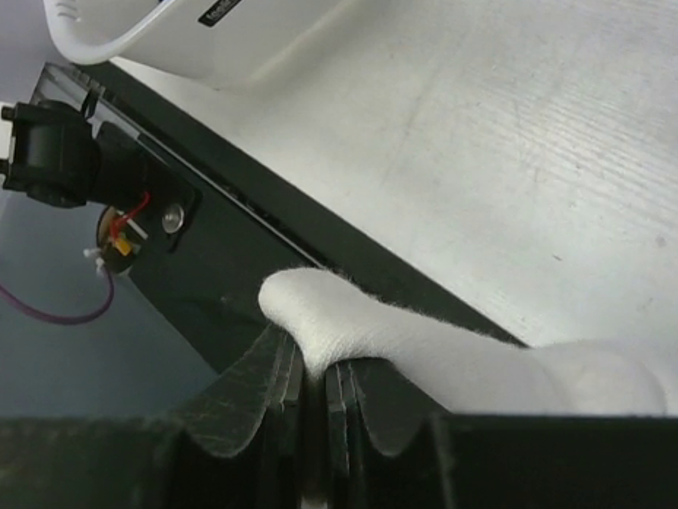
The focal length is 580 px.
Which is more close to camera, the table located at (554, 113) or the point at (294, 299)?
the point at (294, 299)
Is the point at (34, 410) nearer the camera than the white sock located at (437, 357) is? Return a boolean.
false
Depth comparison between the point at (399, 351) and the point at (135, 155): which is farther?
the point at (135, 155)
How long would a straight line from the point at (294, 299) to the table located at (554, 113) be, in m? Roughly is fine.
0.31 meters
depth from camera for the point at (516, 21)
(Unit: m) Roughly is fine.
0.39 meters
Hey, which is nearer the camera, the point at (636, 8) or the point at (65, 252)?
the point at (636, 8)
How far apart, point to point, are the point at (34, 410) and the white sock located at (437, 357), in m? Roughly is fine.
0.70 meters
